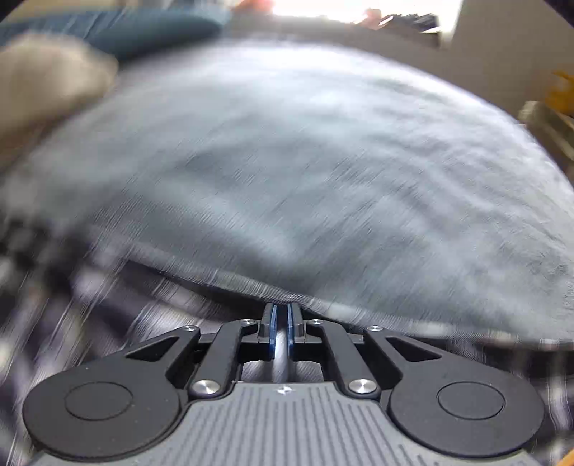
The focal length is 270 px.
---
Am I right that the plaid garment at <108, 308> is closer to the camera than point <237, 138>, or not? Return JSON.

{"value": true}

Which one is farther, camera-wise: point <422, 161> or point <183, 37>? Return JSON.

{"value": "point <183, 37>"}

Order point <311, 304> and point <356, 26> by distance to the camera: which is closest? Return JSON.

{"value": "point <311, 304>"}

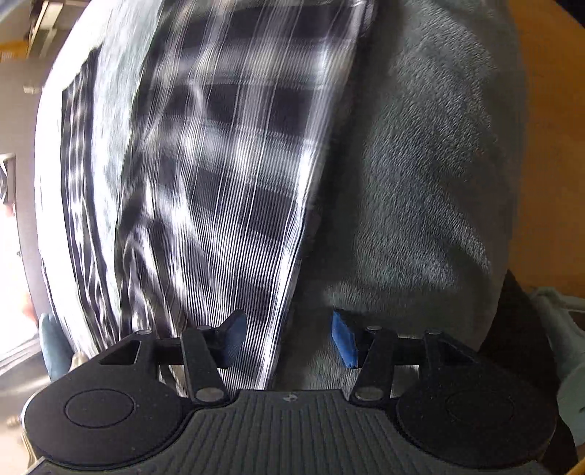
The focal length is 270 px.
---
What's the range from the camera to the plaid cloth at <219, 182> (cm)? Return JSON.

{"value_cm": 16.1}

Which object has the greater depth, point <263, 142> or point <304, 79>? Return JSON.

{"value": "point <263, 142>"}

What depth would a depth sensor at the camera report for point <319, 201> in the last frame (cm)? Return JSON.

{"value_cm": 12.8}

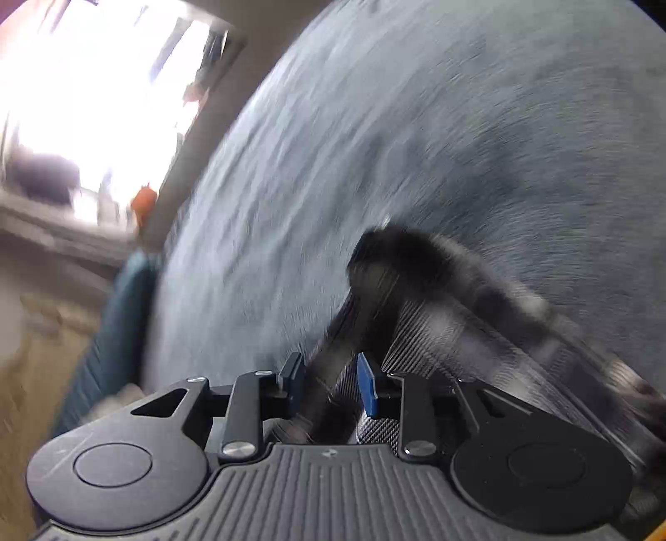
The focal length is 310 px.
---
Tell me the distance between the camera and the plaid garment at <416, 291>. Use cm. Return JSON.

{"value_cm": 16.5}

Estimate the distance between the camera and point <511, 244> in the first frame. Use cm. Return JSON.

{"value_cm": 18.6}

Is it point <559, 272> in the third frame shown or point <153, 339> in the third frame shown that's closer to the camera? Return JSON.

{"value": "point <559, 272> in the third frame shown"}

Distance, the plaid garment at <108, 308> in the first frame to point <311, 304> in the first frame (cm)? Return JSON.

{"value_cm": 11.4}

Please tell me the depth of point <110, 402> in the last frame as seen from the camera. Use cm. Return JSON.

{"value_cm": 73.9}

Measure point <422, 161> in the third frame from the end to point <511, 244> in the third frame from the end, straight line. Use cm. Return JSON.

{"value_cm": 12.7}

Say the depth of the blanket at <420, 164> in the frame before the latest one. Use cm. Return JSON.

{"value_cm": 10.1}

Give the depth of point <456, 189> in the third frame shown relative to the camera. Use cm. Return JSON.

{"value_cm": 16.6}

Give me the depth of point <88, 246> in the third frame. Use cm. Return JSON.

{"value_cm": 147.0}

